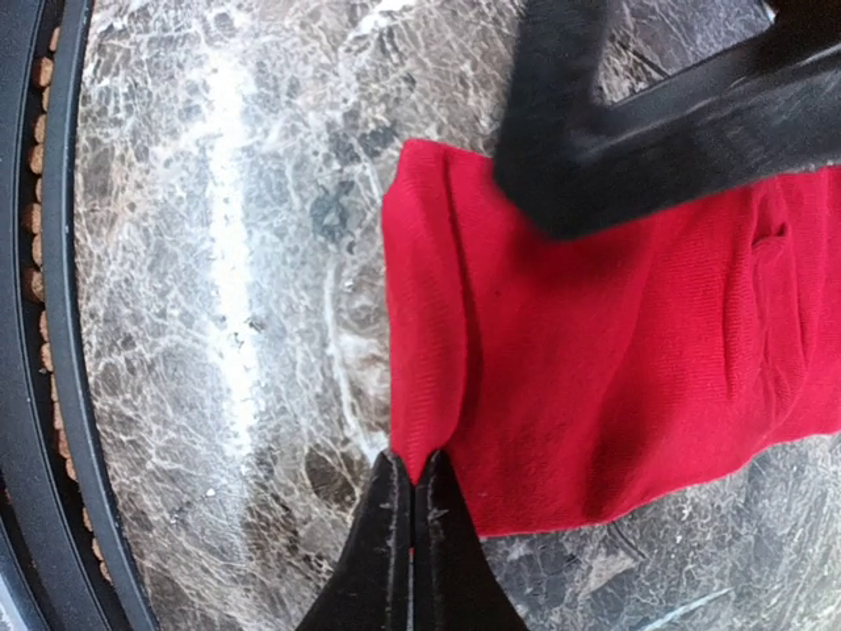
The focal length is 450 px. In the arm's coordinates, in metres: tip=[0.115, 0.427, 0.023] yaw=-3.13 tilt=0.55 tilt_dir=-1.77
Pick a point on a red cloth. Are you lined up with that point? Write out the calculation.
Red cloth: at (594, 375)
Spot straight below the gripper: (406, 452)
Gap right in the picture ~ 0.041 m
Gap up in the picture ~ 0.017 m
Picture right, in the arm's axes = (cos(yaw), sin(yaw)) = (cos(-3.13), sin(-3.13)) = (-1.000, -0.012)
Picture up, in the arm's axes = (-sin(yaw), cos(yaw)) = (0.012, -1.000)
Move = gap right * picture right + gap up * picture up = 0.041 * (-1.000, -0.012) + 0.017 * (0.012, -1.000) = (-0.041, -0.017) m
Target = tip + move = (0.115, 0.427) + (-0.041, -0.017) = (0.074, 0.410) m
Length of the move = sqrt((-0.041)**2 + (-0.017)**2) = 0.044 m
Lined up (within 0.02 m)? 0.044 >= 0.02, so no
